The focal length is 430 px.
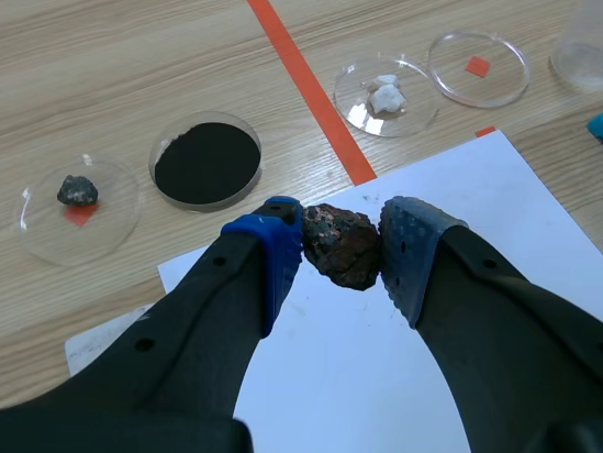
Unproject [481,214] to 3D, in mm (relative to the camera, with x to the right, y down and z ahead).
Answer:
(136, -9, 324)

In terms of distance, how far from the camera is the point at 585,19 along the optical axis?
343mm

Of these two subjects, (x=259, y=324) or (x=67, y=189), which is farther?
(x=67, y=189)

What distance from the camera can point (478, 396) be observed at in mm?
100

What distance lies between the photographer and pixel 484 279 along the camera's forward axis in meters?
0.098

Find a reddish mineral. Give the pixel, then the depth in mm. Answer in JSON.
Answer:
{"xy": [344, 251], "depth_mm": 150}

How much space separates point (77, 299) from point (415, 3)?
16.05 inches

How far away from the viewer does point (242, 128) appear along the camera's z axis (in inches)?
14.13

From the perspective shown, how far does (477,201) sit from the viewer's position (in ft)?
1.080

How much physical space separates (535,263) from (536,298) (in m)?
0.251

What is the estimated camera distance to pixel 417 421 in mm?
261

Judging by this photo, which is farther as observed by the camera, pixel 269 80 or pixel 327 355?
pixel 269 80

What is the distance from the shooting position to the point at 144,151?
349 mm

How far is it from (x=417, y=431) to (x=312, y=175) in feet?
0.630

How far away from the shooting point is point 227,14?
42.3 centimetres

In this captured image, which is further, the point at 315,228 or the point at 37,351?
the point at 37,351

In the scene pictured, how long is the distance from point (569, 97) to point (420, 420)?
307 mm

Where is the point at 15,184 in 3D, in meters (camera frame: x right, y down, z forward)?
(-0.223, -0.033, 0.336)
